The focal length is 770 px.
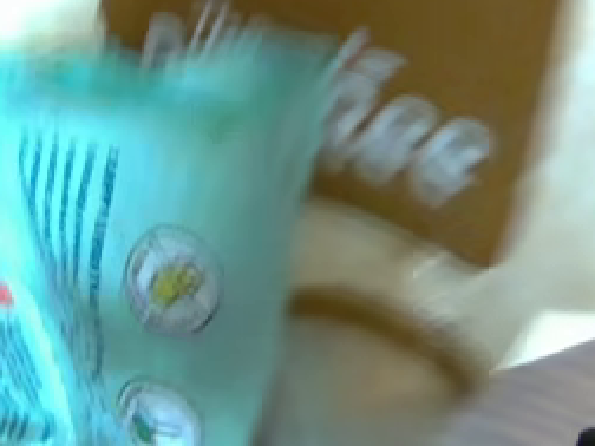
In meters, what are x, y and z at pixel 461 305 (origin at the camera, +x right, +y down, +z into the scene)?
(0.032, 0.016, 0.160)

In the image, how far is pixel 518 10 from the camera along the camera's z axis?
0.488 feet

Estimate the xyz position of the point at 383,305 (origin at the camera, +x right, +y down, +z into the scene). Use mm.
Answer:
(16, 16, 157)

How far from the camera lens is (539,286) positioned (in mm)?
160

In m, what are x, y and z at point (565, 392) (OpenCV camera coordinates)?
(0.053, 0.034, 0.164)

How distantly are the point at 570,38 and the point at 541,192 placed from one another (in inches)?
1.16

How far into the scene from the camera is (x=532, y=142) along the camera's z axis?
0.154m

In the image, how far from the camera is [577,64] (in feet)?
0.500

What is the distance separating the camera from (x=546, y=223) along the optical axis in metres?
0.158

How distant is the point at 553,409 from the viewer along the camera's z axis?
16.5 cm

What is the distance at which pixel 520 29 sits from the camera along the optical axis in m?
0.149

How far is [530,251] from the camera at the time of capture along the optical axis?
0.159 metres

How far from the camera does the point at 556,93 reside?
0.153 meters
